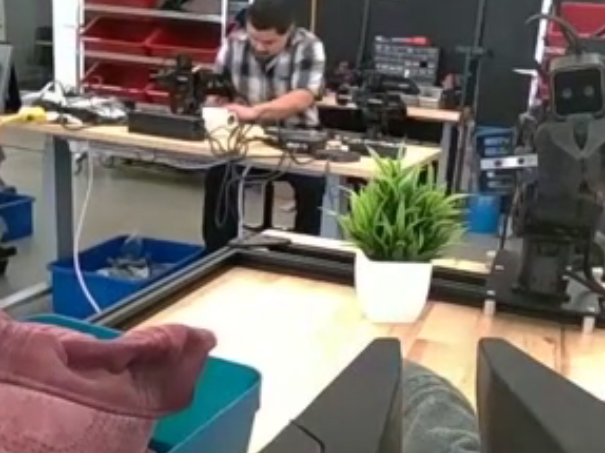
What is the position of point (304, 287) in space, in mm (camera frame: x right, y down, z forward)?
(5, 71, 794)

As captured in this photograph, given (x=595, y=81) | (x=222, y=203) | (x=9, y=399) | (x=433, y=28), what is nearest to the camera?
(x=9, y=399)

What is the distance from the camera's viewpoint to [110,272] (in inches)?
122.67

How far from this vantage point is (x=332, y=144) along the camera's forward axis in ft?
8.59

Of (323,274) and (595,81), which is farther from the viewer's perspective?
(323,274)

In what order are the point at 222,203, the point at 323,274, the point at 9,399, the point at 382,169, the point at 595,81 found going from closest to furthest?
the point at 9,399, the point at 595,81, the point at 382,169, the point at 323,274, the point at 222,203

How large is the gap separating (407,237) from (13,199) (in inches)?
135.80

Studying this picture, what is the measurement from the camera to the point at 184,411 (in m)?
0.44

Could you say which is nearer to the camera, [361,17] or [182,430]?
[182,430]

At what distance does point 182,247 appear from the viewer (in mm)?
3384

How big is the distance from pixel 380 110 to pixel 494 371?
3513 millimetres

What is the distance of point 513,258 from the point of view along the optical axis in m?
0.81

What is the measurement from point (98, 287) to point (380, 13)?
2718mm

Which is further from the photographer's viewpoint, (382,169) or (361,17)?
(361,17)

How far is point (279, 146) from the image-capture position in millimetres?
2510

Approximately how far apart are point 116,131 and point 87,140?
0.352 feet

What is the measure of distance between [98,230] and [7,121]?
43.35 inches

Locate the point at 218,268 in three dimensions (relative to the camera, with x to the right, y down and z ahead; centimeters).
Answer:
(-9.8, 5.1, 83.3)

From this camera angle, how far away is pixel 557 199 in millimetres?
698

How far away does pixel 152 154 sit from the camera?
2552 mm

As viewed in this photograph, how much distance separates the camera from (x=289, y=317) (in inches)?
27.67

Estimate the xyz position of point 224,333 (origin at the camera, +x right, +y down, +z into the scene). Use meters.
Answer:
(-0.071, 0.102, 0.652)

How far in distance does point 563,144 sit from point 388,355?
514mm
